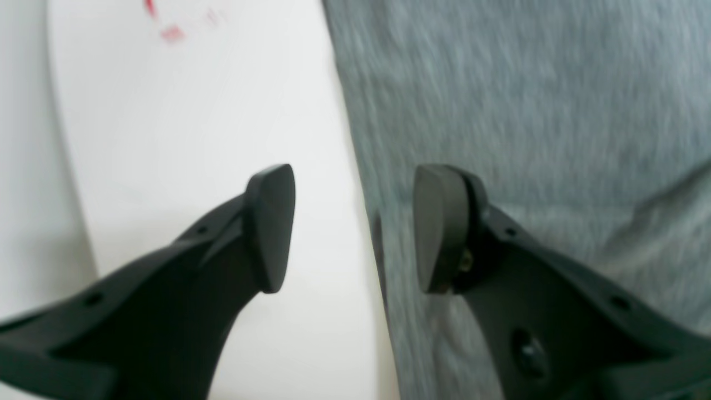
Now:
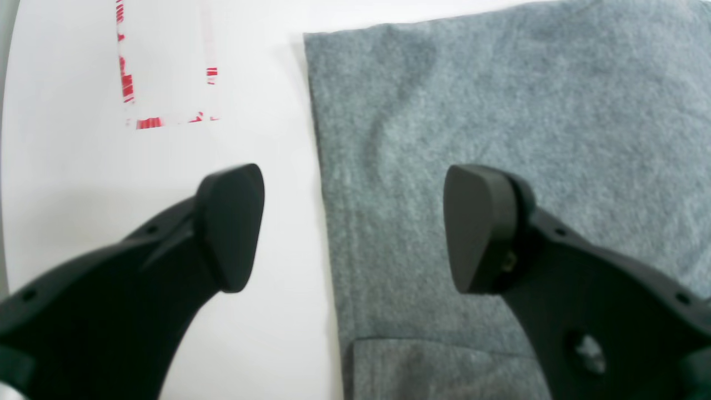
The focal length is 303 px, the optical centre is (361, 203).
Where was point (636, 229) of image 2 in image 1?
[692, 46]
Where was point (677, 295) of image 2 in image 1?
on the gripper
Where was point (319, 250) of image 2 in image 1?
[338, 131]
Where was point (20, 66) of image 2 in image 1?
[72, 21]
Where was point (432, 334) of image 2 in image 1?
hidden
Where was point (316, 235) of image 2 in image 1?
[334, 117]
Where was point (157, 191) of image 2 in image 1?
[193, 106]
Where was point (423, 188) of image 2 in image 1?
[435, 48]
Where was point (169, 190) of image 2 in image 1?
[202, 102]
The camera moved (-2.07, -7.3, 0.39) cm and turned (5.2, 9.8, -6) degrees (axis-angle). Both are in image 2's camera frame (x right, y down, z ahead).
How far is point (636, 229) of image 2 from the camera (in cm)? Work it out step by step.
Match in image 1: (692, 46)
Lens distortion: too large to triangulate
Depth by eye ≈ 20.3 cm
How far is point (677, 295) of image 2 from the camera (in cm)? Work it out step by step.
Match in image 1: it moves with the camera, so can't triangulate
Depth by eye ≈ 5.0 cm
